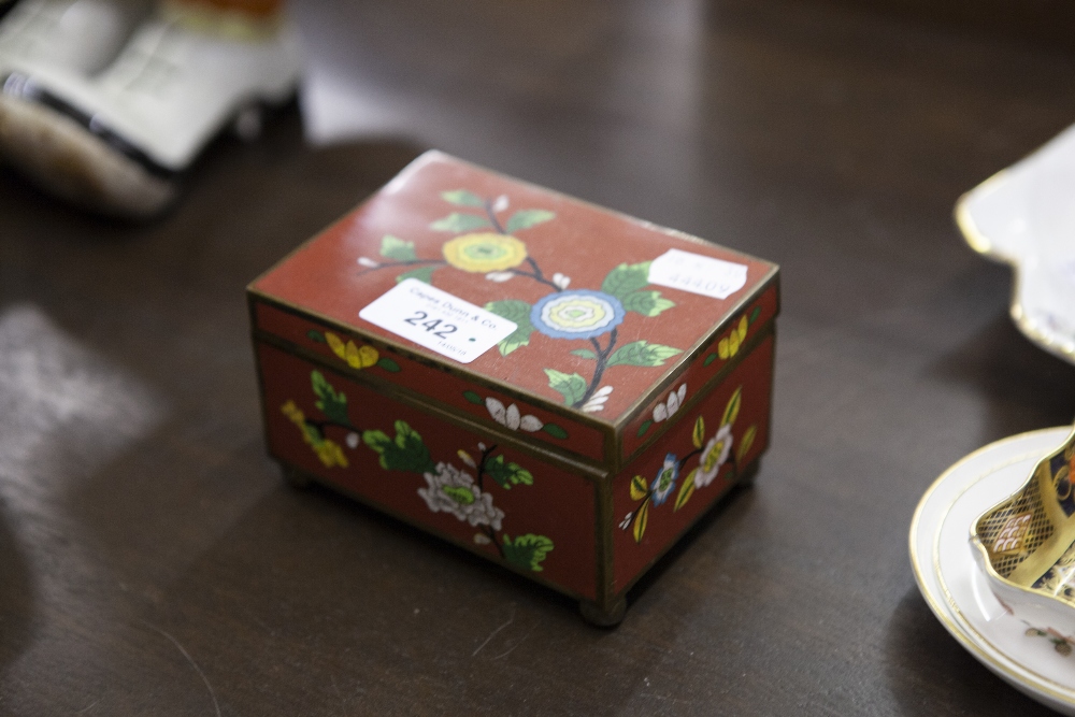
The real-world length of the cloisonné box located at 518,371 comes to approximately 13.3 centimetres.
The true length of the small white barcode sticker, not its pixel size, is 2.5 centimetres.
